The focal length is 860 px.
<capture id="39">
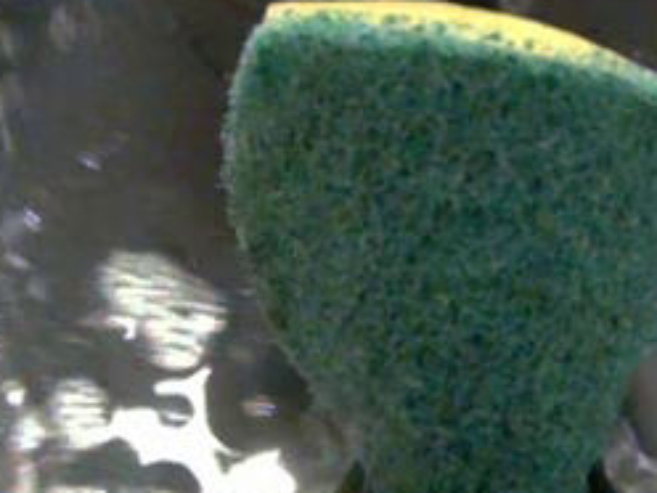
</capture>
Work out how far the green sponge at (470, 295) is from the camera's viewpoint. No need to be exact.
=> About 7 cm
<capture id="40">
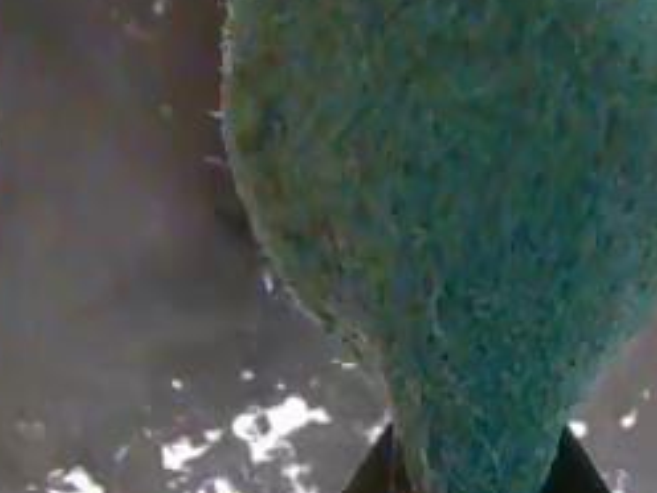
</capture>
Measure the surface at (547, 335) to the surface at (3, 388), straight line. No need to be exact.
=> About 15 cm
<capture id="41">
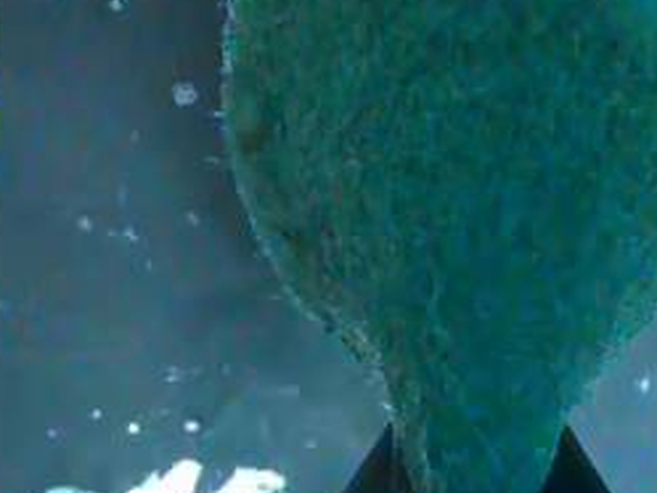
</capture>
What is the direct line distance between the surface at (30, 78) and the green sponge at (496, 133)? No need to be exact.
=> About 14 cm
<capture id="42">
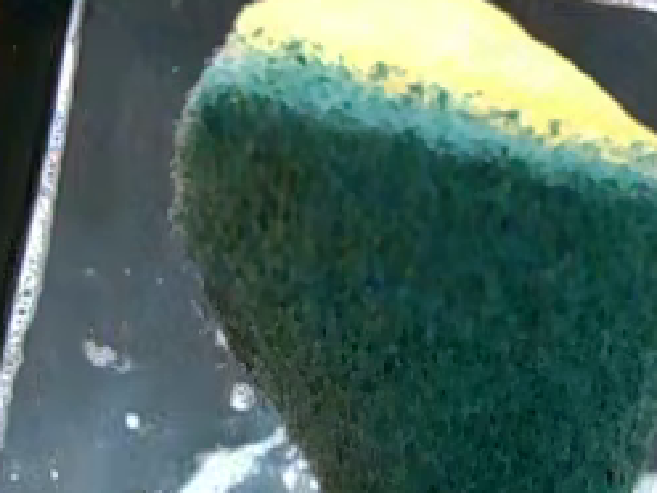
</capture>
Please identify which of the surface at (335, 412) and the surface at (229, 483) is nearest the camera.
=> The surface at (335, 412)
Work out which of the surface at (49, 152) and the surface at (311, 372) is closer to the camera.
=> The surface at (311, 372)
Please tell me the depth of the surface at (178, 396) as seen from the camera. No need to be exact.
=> About 23 cm
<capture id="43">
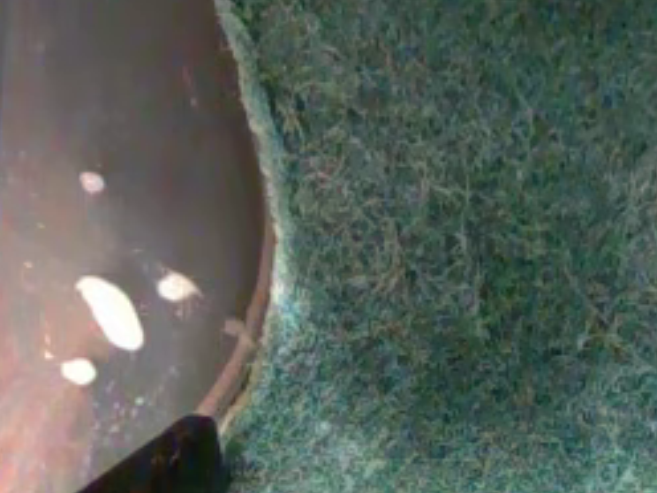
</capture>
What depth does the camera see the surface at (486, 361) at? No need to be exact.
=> About 9 cm
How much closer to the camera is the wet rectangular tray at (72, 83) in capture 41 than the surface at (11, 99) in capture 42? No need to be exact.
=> 3 cm
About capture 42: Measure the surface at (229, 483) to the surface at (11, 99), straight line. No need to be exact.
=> About 11 cm
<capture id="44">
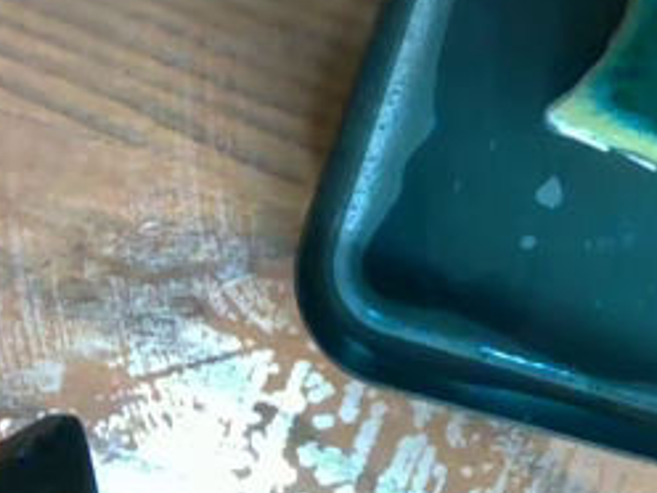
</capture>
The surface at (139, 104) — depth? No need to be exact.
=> About 23 cm
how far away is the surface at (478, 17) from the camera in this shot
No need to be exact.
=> About 22 cm
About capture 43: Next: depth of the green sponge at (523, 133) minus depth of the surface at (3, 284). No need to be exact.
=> About -4 cm
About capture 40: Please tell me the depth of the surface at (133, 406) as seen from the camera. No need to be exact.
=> About 19 cm
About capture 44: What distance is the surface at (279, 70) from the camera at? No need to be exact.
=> About 22 cm
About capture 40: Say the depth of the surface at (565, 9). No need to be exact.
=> About 6 cm
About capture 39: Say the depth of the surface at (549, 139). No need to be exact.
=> About 6 cm
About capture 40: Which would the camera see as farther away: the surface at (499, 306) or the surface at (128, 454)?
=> The surface at (128, 454)
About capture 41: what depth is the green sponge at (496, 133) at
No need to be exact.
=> About 7 cm
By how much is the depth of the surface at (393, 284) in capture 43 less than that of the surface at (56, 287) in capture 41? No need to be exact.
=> 10 cm
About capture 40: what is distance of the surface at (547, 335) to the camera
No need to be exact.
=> About 7 cm
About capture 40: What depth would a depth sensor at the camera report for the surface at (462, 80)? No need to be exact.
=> About 7 cm
